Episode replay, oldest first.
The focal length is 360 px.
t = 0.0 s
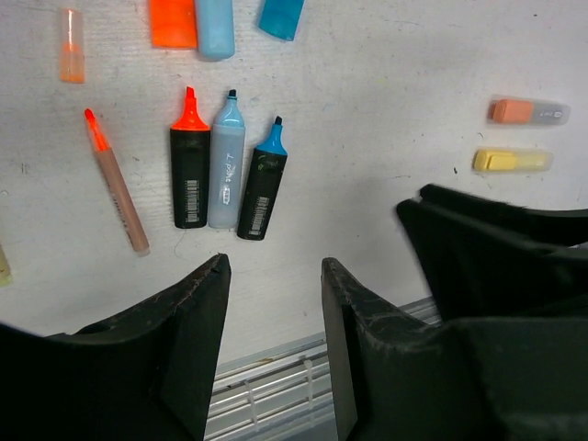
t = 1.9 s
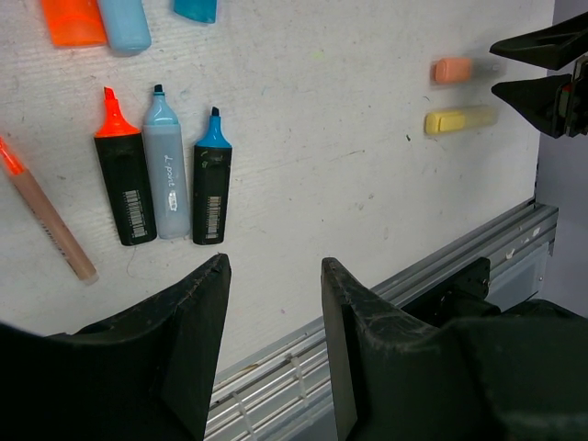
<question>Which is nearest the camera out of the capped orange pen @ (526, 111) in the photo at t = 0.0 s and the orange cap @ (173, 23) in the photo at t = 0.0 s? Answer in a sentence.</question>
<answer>The orange cap sits closer.</answer>
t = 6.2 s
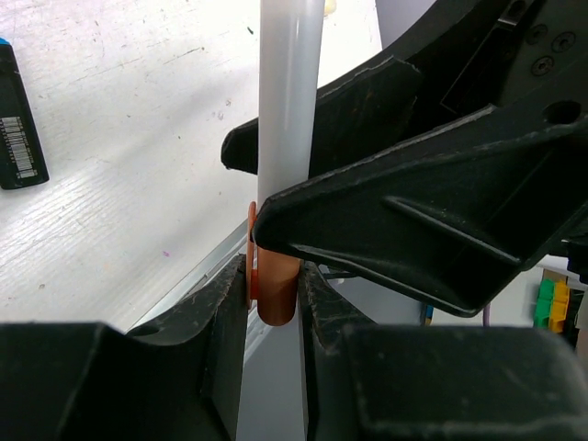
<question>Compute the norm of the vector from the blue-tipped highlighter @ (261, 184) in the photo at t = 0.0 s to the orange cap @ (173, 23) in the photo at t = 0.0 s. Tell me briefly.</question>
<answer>roughly 12.1 cm</answer>
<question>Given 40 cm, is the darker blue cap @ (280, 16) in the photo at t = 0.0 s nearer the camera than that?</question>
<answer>yes</answer>
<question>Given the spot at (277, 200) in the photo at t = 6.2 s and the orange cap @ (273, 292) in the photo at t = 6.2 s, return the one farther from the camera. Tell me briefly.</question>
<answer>the orange cap @ (273, 292) in the photo at t = 6.2 s</answer>
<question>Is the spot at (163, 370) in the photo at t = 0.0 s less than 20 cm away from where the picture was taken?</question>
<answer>yes</answer>
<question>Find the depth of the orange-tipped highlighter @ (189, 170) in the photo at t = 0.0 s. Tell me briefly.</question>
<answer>About 25.3 cm from the camera.</answer>
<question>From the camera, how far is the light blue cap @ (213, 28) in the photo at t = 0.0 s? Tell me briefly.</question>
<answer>Estimated at 22.7 cm.</answer>
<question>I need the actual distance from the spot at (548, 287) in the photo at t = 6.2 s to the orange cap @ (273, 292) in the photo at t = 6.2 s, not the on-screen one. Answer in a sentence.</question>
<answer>My estimate is 293.7 cm.</answer>
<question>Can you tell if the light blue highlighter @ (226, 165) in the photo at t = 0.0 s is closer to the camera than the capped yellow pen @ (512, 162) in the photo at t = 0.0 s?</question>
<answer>yes</answer>
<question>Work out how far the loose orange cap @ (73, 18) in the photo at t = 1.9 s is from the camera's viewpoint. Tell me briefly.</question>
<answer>Maybe 19.4 cm.</answer>
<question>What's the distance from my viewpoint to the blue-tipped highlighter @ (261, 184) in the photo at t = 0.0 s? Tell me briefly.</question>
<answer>Approximately 27.9 cm.</answer>
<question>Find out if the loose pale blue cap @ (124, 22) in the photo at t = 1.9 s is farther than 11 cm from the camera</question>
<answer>yes</answer>
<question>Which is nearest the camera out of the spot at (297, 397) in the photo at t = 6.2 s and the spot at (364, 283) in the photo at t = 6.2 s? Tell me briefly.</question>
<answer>the spot at (297, 397) in the photo at t = 6.2 s</answer>
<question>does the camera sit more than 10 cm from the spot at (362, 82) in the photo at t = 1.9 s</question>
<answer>yes</answer>
